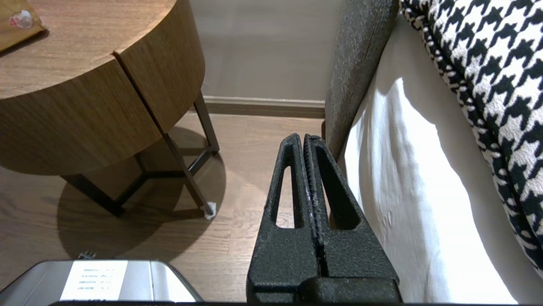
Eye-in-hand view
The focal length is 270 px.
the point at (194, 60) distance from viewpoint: 17 inches
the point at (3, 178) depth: 32 inches
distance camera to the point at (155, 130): 16 inches
